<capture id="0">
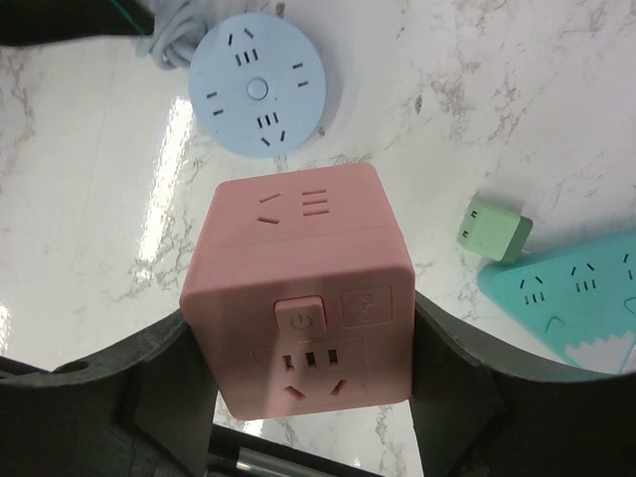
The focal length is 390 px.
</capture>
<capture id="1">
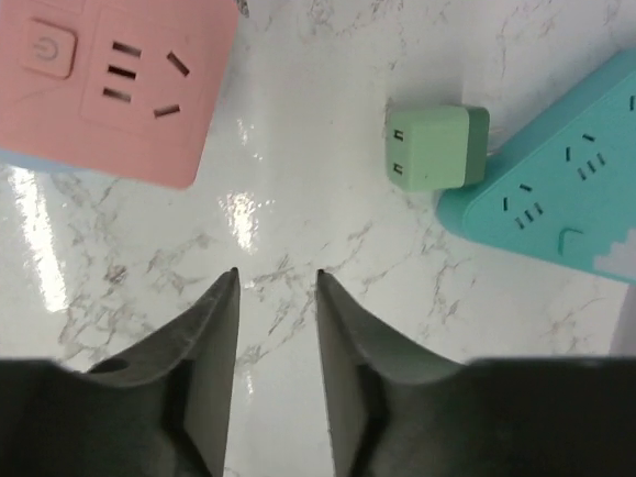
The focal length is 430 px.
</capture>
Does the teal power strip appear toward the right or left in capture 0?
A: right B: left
A
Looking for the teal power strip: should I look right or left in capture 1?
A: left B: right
B
